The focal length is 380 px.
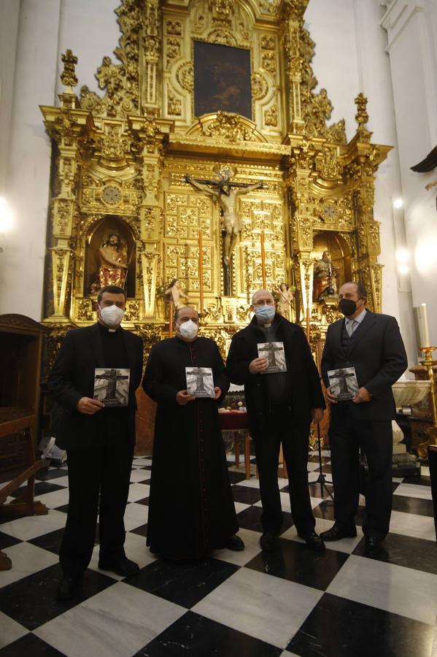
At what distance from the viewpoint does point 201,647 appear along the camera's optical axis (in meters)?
1.53

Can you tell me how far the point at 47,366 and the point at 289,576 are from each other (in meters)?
5.11

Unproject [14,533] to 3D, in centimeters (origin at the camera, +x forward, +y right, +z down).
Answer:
(276, -148, 148)

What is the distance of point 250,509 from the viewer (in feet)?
10.6

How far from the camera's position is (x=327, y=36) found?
28.9ft

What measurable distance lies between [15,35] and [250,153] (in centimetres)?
488

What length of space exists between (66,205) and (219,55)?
15.9 ft

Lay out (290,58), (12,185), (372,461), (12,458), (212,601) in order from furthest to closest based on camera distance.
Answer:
(290,58) → (12,185) → (12,458) → (372,461) → (212,601)

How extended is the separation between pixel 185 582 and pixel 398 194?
860cm

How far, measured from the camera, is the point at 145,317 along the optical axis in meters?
6.61

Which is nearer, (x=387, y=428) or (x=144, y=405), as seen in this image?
(x=387, y=428)

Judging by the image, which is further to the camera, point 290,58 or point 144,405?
point 290,58

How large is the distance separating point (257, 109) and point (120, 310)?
24.9ft

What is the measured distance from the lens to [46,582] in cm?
207

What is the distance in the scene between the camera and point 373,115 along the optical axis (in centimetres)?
855

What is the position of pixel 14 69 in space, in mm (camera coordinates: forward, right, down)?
(6992, -3760, -4761)

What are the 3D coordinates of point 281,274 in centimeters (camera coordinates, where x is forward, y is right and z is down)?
(764, 128, -109)

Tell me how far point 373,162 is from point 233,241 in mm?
3376

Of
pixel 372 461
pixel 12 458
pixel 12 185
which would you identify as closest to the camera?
pixel 372 461

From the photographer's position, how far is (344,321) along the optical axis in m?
2.82

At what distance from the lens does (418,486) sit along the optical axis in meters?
3.81

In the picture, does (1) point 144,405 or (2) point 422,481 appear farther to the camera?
(1) point 144,405

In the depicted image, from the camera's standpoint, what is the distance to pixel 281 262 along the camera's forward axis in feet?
25.3
